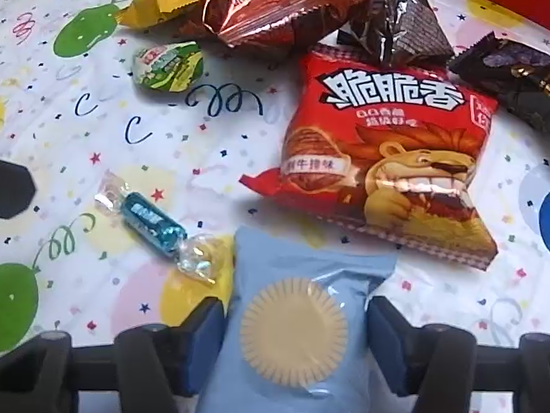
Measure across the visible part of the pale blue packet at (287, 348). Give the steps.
Actual size ≈ 4.4 cm
Edge pixels: (225, 337), (367, 364)
Size in pixels = sqrt((367 - 225)^2 + (364 - 337)^2) = 145 px
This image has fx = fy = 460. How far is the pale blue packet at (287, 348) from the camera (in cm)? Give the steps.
Depth = focal length * actual size / size in pixels = 460 * 4.4 / 145 = 14.0 cm
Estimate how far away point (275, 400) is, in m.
0.126
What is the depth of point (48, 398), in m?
0.065
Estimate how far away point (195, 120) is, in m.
0.219
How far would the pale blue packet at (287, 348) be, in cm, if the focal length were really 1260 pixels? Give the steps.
Depth = focal length * actual size / size in pixels = 1260 * 4.4 / 145 = 38.2 cm
